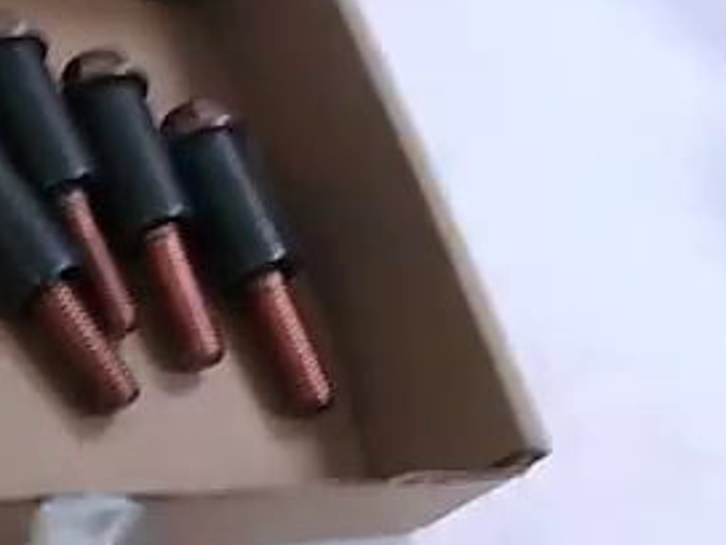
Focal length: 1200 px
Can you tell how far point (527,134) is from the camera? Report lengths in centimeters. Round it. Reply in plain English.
Point (527,134) appears at a camera distance of 38 cm.
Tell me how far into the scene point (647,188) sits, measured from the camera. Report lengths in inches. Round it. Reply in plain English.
The distance between the lens and point (647,188) is 16 in.
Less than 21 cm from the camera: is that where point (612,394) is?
no
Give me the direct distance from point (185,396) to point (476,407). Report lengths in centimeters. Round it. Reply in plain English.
The straight-line distance between point (185,396) and point (476,407) is 6 cm.
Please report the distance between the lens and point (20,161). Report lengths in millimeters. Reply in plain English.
The camera sees point (20,161) at a depth of 238 mm.
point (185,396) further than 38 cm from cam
no
